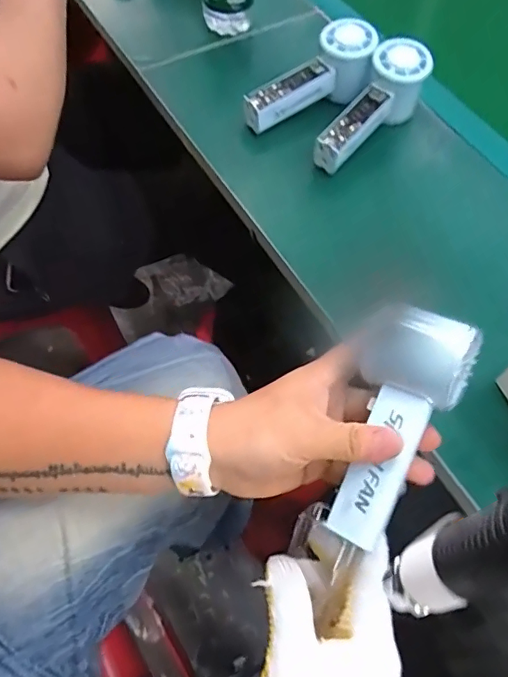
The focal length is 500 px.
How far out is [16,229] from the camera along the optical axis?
602mm

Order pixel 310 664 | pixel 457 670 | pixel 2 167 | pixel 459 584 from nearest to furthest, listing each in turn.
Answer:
1. pixel 459 584
2. pixel 310 664
3. pixel 2 167
4. pixel 457 670

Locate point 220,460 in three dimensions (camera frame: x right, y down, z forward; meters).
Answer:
(-0.020, 0.073, 0.296)

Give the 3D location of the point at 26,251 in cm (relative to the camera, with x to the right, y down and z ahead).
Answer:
(-28.6, -10.9, 62.4)

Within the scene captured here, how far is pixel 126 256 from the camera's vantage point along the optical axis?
69.2cm

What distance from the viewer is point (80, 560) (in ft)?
1.274

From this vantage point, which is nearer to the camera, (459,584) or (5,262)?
(459,584)

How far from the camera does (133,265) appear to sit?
2.425 feet

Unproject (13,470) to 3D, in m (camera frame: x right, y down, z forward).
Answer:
(-0.157, 0.086, 0.324)

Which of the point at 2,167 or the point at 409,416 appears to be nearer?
the point at 409,416

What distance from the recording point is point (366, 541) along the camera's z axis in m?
0.305

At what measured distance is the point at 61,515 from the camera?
37.6 centimetres

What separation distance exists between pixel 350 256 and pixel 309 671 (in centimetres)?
52.1

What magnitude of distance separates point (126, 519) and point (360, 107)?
44.0 cm

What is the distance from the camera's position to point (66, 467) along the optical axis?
0.321 meters

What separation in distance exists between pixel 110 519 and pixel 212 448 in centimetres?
14.5

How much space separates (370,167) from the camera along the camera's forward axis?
0.594 metres

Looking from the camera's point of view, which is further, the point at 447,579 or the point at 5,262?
the point at 5,262

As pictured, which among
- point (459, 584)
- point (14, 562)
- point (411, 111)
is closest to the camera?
point (459, 584)

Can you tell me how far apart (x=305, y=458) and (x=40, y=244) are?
48.9cm

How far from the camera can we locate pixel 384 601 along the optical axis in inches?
12.40

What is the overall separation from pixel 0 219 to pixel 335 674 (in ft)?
1.852

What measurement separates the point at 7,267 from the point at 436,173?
1.791ft
